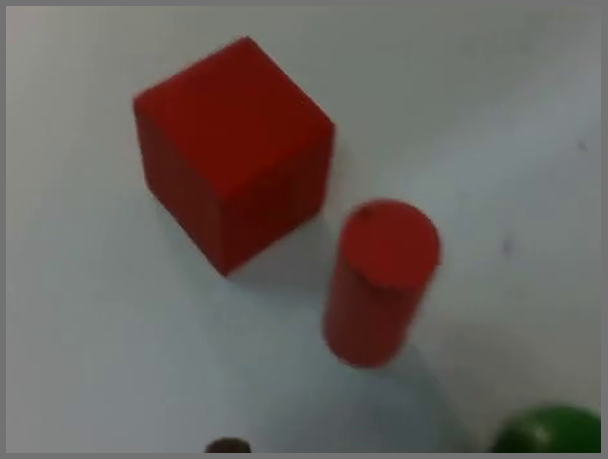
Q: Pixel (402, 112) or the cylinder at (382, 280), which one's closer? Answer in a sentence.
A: It looks like the cylinder at (382, 280) is nearer.
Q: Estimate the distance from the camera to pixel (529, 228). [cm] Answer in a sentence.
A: I'd estimate 29.6 centimeters.
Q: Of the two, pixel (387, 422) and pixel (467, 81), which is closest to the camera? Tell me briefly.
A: Pixel (387, 422), I think.
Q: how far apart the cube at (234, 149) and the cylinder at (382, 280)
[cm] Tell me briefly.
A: roughly 6.4 centimeters
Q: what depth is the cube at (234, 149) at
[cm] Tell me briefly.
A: 23.6 centimeters from the camera.
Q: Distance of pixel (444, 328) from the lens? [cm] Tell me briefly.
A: Looks like 27.1 centimeters.
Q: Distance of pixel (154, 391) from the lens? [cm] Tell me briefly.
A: 24.9 centimeters.
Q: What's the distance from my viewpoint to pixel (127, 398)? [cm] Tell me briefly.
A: 24.7 centimeters, roughly.
